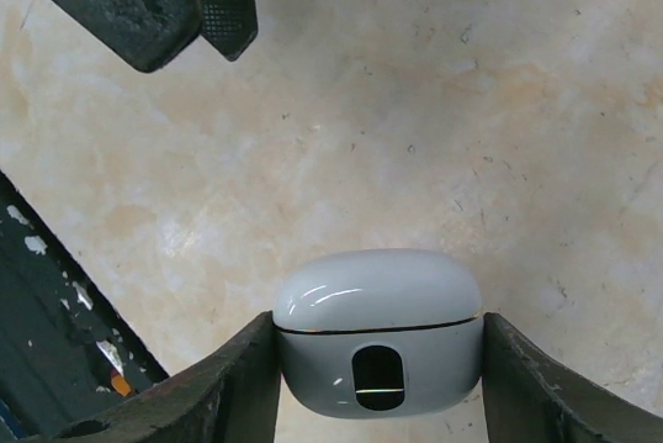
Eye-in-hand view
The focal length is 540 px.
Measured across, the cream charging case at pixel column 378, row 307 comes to 5 centimeters.
